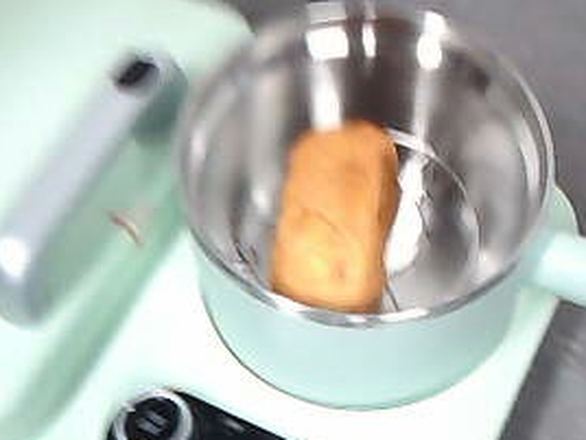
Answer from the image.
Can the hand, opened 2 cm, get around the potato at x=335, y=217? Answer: No
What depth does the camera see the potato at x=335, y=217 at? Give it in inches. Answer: 15.5 in
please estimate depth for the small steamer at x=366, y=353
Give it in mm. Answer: 397 mm
